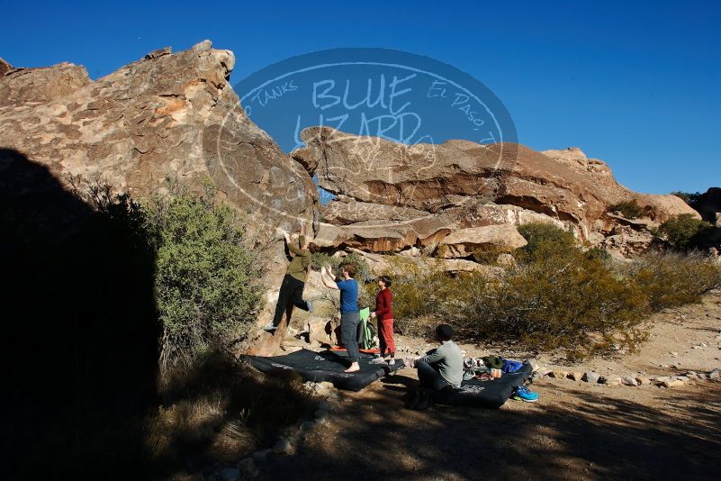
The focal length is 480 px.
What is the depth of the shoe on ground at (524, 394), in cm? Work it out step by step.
Edge pixels: (513, 390), (539, 397)
Actual size: about 27.7 cm
Size in pixels = sqrt((539 - 513)^2 + (397 - 390)^2) = 27 px
Depth = focal length * actual size / size in pixels = 480 * 27.7 / 27 = 492.4 cm
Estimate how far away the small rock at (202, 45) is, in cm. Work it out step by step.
Edge pixels: (191, 48), (212, 43)
Actual size: about 36.5 cm
Size in pixels = sqrt((212 - 191)^2 + (48 - 43)^2) = 22 px
Depth = focal length * actual size / size in pixels = 480 * 36.5 / 22 = 796.4 cm
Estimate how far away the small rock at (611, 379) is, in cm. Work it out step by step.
Edge pixels: (599, 380), (621, 380)
Actual size: about 27.4 cm
Size in pixels = 621 - 599 = 22 px
Depth = focal length * actual size / size in pixels = 480 * 27.4 / 22 = 597.8 cm
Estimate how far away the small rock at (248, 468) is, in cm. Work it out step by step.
Edge pixels: (249, 457), (249, 479)
Actual size: about 14.5 cm
Size in pixels = 479 - 457 = 22 px
Depth = focal length * actual size / size in pixels = 480 * 14.5 / 22 = 316.4 cm
